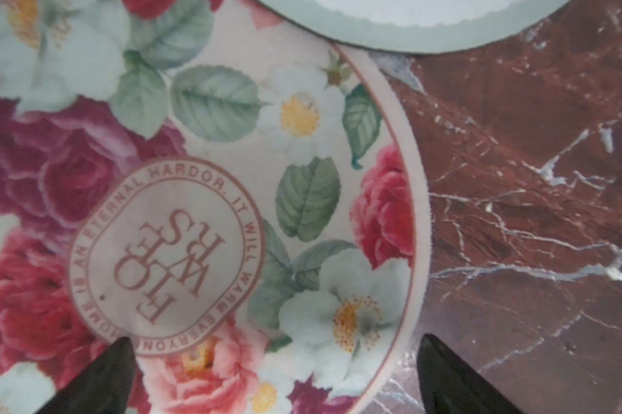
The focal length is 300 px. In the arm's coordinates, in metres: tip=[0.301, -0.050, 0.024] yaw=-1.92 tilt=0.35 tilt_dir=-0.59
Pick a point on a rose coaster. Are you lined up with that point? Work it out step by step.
Rose coaster: pixel (147, 192)
Spot straight below the gripper: (272, 327)
Gap right in the image ≈ -0.041 m
Gap up in the image ≈ 0.047 m
Image right, in the arm's axes = (cos(yaw), sin(yaw)) = (cos(-1.92), sin(-1.92)) = (-0.342, -0.940)
Image up, in the arm's axes = (-sin(yaw), cos(yaw)) = (0.940, -0.342)
Move = gap right × image right + gap up × image up = -0.041 × (-0.342, -0.940) + 0.047 × (0.940, -0.342) = (0.058, 0.022) m
New position = tip + move = (0.301, -0.050) + (0.058, 0.022) = (0.359, -0.028) m
Length of the move = √(0.058² + 0.022²) = 0.062 m
Lined up (within 0.02 m)? 0.062 ≥ 0.02, so no
